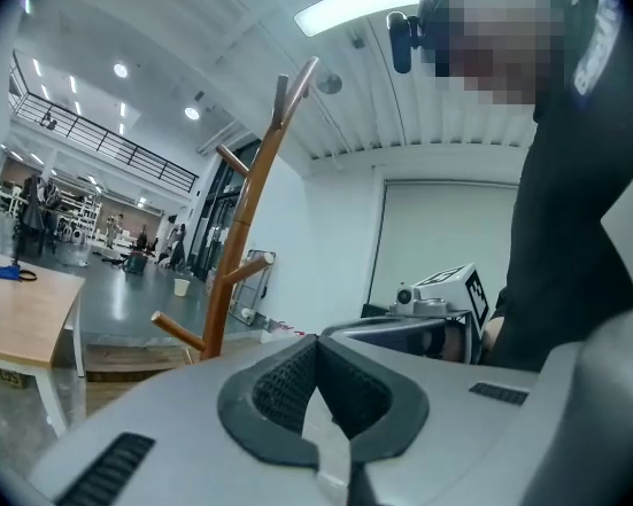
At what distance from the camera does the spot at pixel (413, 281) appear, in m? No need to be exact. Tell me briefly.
The spot at pixel (413, 281) has a depth from the camera of 1.8 m.
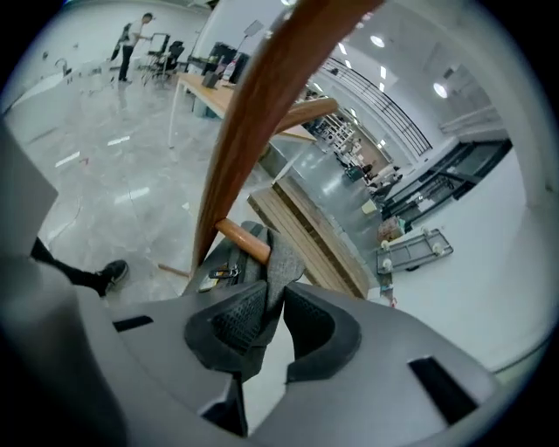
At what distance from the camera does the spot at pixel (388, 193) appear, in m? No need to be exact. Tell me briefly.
The spot at pixel (388, 193) has a depth from the camera of 4.1 m.
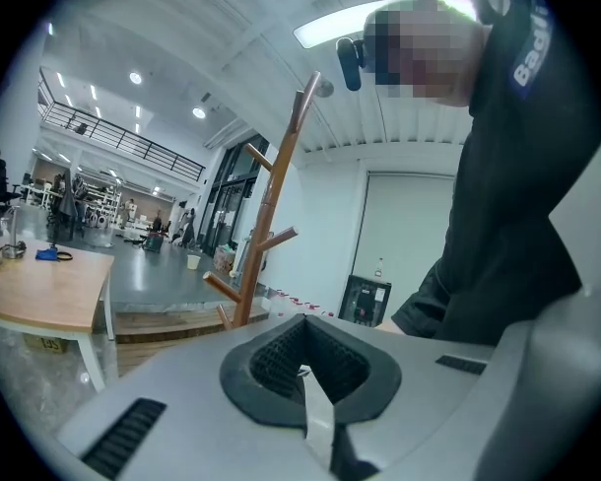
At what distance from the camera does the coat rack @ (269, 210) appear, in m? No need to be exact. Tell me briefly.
The coat rack @ (269, 210) has a depth from the camera of 0.3 m.
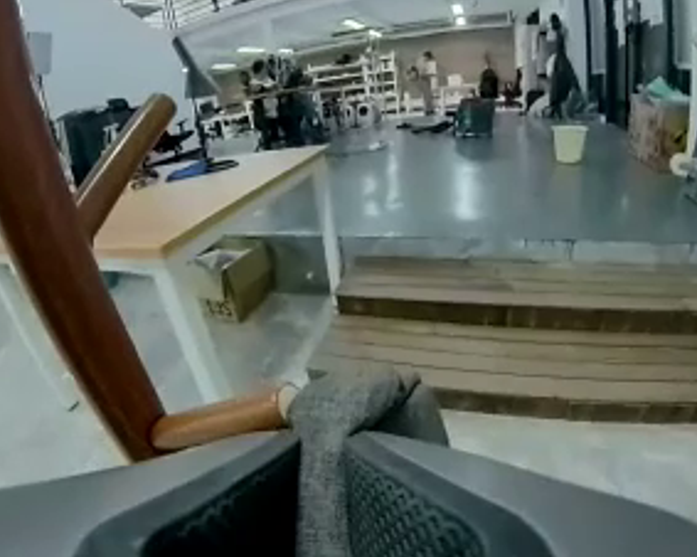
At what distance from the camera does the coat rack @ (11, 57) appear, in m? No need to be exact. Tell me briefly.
The coat rack @ (11, 57) has a depth from the camera of 0.1 m.
